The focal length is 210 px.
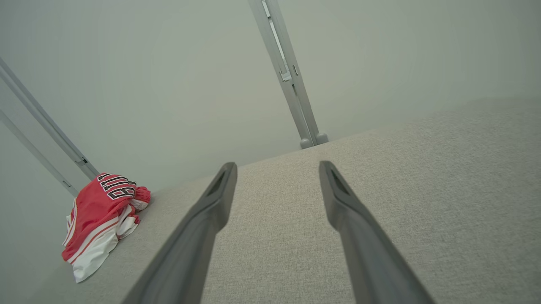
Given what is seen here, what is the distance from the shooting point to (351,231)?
0.073m

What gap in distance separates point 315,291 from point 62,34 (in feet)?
3.152

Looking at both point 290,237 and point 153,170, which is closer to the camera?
point 290,237

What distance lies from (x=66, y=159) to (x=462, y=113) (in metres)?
1.247

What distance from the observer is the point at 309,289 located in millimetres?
202

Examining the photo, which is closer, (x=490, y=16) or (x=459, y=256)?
(x=459, y=256)

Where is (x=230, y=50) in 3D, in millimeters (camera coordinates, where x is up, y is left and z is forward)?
(303, 116, 616)

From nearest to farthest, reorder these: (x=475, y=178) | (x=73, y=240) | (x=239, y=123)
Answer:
(x=475, y=178), (x=73, y=240), (x=239, y=123)

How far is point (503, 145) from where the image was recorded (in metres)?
0.257

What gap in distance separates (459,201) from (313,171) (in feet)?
0.633

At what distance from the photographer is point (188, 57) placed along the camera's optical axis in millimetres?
634

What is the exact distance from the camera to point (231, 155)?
31.55 inches

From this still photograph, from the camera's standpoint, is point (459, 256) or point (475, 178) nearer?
point (459, 256)

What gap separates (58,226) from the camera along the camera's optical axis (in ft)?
2.294

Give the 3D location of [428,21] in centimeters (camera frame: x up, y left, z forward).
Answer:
(33.3, -40.8, 51.2)

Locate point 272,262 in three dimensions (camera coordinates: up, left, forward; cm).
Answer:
(-13.0, -0.4, 24.0)

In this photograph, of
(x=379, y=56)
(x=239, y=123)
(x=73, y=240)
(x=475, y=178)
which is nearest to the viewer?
(x=475, y=178)

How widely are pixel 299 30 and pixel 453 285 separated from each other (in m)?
0.617

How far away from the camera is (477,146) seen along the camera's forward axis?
0.273m

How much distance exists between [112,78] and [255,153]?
55.2 centimetres

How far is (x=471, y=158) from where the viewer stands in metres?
0.259

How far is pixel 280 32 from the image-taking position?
0.585m

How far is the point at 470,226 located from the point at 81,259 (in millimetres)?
584
